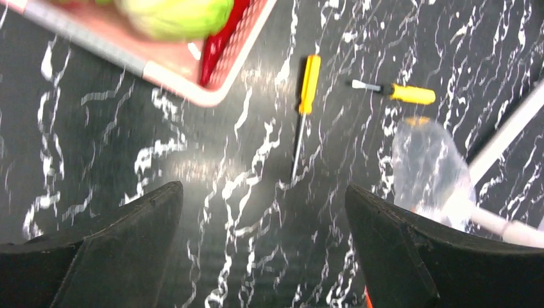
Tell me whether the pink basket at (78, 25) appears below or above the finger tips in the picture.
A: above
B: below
A
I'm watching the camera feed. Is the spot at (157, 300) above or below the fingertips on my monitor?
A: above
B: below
B
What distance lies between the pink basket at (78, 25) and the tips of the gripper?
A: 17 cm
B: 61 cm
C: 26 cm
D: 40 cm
A
